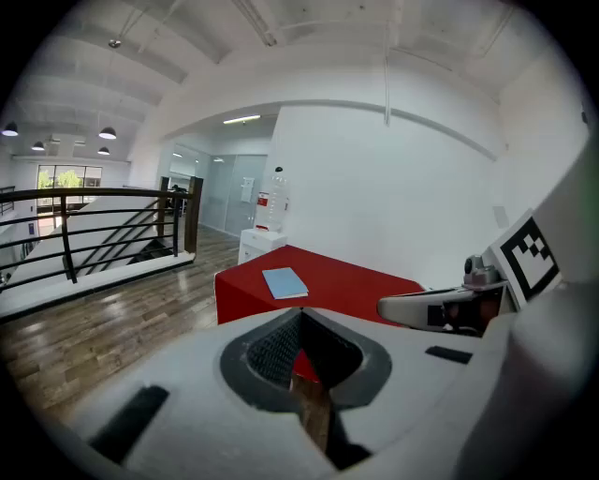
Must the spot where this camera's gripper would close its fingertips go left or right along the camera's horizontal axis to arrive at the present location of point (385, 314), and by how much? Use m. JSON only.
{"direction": "right", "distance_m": 0.086}

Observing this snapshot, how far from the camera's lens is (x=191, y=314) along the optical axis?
1.049 metres

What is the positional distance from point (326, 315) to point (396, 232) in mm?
1183

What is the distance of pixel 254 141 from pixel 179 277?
3850 mm

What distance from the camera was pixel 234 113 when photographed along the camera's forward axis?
141.0 centimetres

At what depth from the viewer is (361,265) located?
3.634 feet

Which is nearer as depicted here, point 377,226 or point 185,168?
point 377,226

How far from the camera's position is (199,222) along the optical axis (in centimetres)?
440.0

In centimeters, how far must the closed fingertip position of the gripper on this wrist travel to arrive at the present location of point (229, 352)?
7.3

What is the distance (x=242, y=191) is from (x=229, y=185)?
0.589 meters

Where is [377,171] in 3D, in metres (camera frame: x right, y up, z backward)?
(0.629, 0.553, -0.994)

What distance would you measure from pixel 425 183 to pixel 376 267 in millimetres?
812

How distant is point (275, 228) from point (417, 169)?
1293 mm

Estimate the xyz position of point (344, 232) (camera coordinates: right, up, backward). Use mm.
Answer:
(370, 54, -1126)

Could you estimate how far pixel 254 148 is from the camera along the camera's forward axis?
3.479m

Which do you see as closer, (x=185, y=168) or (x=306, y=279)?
(x=306, y=279)

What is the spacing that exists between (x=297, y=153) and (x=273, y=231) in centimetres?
74.6

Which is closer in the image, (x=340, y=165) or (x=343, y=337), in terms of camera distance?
(x=343, y=337)

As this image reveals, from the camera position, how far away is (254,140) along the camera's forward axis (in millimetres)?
3437

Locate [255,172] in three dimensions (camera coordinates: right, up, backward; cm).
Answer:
(-122.9, 185.7, -357.9)

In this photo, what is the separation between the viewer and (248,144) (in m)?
3.514

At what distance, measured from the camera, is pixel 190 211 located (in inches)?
70.40

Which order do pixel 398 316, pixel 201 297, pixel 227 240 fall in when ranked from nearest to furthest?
pixel 398 316, pixel 201 297, pixel 227 240

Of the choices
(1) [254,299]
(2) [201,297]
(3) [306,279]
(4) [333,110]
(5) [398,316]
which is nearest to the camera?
(5) [398,316]

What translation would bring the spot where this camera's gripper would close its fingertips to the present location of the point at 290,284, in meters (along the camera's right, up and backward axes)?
(-0.048, -0.146, -0.497)

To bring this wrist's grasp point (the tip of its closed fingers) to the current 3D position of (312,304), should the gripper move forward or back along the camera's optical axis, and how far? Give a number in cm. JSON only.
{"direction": "forward", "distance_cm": 40.8}

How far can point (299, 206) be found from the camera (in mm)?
1220
